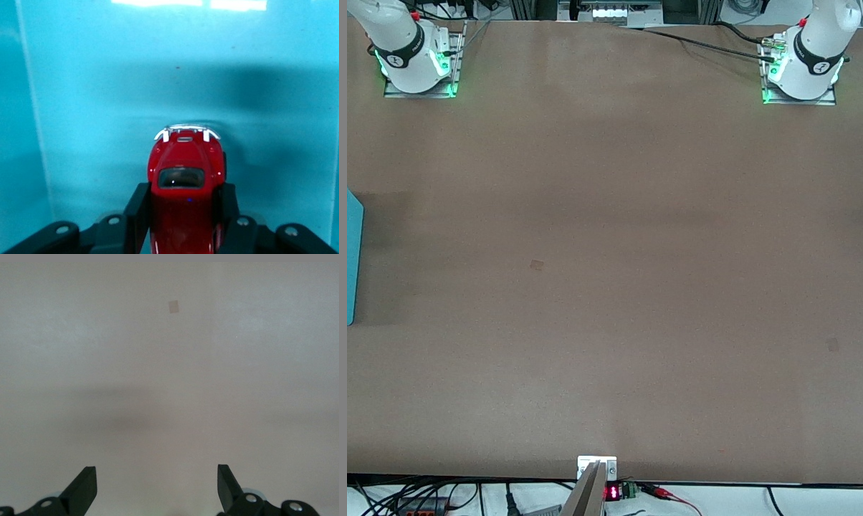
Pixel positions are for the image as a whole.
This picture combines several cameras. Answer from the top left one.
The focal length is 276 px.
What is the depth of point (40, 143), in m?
0.205
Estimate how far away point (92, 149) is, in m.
0.202
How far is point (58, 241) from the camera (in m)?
0.101
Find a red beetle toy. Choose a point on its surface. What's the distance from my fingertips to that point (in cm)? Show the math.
Where the fingertips would meet: at (187, 200), depth ≈ 16.4 cm
Red beetle toy: at (183, 173), depth ≈ 14.0 cm
Forward = object depth - fingertip depth = 14.0 - 16.4 = -2.4 cm
Right of the fingertips ≈ 0.0 cm
Down from the fingertips ≈ -2.2 cm
Distance = sqrt(forward^2 + right^2 + down^2) = sqrt((-2.4)^2 + 0.0^2 + (-2.2)^2) = 3.3 cm
